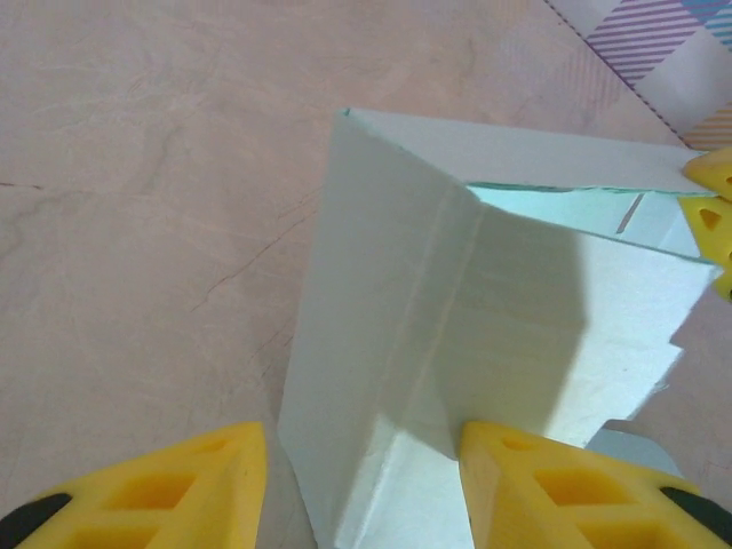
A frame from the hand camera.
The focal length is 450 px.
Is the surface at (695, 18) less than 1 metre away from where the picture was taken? Yes.
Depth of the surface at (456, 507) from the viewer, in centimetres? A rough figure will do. 10 centimetres.
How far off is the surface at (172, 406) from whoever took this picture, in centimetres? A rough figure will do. 13 centimetres.
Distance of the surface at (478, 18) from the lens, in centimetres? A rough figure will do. 40 centimetres.
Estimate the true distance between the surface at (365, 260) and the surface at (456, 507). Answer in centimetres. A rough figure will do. 6 centimetres.
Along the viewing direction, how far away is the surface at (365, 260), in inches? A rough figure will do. 4 inches.
